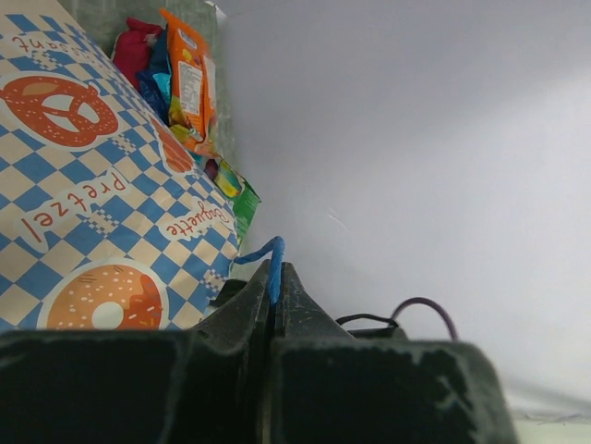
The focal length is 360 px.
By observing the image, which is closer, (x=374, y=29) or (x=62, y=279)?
(x=62, y=279)

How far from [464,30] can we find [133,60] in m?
0.564

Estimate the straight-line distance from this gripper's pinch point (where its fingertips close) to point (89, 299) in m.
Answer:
0.088

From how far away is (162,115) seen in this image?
0.474 metres

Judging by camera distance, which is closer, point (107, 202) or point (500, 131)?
point (107, 202)

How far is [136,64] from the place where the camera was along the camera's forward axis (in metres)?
0.472

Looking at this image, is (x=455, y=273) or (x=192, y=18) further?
(x=455, y=273)

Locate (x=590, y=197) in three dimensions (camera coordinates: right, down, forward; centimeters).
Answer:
(53.3, -4.9, 64.4)

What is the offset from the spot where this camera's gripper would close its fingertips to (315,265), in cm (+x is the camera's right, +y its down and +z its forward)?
(4.9, 8.0, 72.4)

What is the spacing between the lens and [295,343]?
0.112 ft

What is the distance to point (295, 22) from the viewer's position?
0.743m

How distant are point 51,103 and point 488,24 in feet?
2.340

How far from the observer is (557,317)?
717 millimetres

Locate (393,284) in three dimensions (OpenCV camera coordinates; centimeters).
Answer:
(22.4, 13.5, 81.7)

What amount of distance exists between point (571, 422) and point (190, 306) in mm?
970

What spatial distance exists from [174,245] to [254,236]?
0.727 m

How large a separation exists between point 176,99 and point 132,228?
0.337 metres

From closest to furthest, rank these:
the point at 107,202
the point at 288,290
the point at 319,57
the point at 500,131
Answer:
the point at 288,290
the point at 107,202
the point at 500,131
the point at 319,57

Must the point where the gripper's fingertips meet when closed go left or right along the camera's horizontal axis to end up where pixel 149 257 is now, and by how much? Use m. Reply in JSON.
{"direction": "left", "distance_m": 0.071}

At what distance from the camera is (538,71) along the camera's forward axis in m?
0.622

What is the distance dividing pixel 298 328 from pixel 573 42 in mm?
767

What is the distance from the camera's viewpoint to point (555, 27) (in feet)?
1.966

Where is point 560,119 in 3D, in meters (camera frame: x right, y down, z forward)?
(0.467, -0.184, 0.629)

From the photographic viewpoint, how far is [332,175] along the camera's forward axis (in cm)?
80.0

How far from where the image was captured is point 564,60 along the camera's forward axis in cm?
60.6

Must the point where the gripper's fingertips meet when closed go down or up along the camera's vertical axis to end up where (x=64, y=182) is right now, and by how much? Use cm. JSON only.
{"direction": "up", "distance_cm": 3.7}

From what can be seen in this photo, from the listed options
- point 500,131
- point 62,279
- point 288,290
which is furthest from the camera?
point 500,131
